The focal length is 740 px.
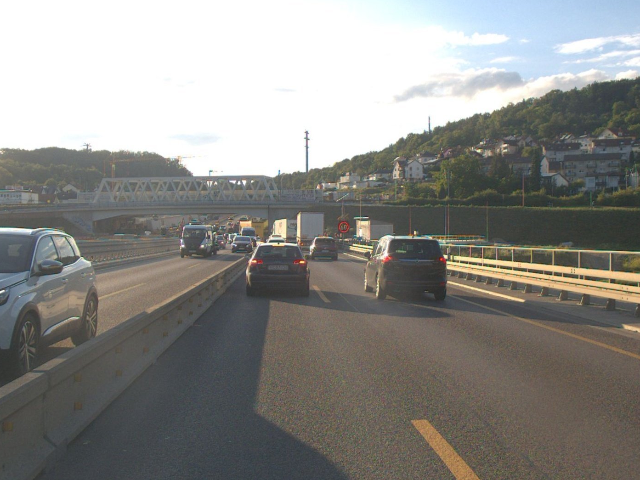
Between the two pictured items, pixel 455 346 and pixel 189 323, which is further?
pixel 189 323

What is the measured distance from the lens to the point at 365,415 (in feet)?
21.6

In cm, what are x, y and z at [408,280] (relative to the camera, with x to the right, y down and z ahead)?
(220, 97, 1853)

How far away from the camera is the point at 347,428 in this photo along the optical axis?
6146 mm

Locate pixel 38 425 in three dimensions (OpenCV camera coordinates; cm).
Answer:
(-182, 114, 474)

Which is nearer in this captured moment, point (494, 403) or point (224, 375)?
point (494, 403)

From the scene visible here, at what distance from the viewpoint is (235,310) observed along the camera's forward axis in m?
16.1

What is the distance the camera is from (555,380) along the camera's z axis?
328 inches

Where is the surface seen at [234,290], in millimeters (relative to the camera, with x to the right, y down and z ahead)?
(-2568, 1428, 22046)

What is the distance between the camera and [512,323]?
1435 centimetres

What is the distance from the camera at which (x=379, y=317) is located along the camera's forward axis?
1497 centimetres

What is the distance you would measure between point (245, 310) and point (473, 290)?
9581mm

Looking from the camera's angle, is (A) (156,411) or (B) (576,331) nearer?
(A) (156,411)

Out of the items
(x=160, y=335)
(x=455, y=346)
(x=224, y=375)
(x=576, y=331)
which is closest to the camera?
(x=224, y=375)

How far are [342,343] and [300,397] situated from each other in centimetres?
379

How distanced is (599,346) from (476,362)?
9.12 ft

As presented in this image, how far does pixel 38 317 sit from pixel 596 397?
19.8 ft

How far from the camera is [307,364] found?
9185 mm

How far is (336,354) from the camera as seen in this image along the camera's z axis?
394 inches

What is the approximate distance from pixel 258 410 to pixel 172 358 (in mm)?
2976

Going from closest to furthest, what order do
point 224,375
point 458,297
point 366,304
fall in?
point 224,375, point 366,304, point 458,297

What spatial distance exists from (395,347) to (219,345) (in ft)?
8.40

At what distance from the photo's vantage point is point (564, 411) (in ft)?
22.5
